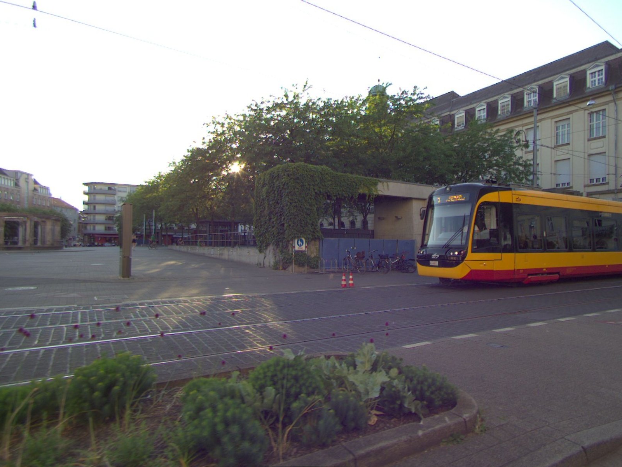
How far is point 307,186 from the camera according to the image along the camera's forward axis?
1850 centimetres

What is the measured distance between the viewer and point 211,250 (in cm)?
2890

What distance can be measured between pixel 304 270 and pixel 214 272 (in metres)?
4.38

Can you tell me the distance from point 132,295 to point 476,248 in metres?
10.4

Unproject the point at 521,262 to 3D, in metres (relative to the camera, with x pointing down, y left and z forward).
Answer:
(0.92, -7.05, 12.95)

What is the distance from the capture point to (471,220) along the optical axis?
13.4 meters

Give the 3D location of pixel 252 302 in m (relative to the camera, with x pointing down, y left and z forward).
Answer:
(1.55, 1.38, 8.96)

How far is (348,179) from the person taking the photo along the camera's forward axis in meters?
19.9

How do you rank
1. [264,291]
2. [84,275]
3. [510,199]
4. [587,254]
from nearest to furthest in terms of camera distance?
[264,291], [510,199], [84,275], [587,254]

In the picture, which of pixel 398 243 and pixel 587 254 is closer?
pixel 587 254

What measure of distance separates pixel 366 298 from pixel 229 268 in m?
9.78

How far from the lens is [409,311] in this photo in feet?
26.7

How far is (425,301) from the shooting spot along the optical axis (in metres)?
9.45

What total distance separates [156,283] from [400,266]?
39.1 ft

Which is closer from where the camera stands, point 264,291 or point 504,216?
point 264,291

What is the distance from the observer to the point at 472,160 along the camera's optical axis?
1276 inches

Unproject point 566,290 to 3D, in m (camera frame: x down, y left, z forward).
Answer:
(1.72, -8.09, 12.21)

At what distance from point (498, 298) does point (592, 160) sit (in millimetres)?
41809

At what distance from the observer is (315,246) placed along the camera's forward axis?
1917 centimetres

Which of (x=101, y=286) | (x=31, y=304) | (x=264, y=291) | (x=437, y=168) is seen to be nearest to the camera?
(x=31, y=304)

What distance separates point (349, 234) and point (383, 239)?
152 inches

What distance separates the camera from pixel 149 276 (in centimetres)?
1457

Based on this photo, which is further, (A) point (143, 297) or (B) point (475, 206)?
(B) point (475, 206)
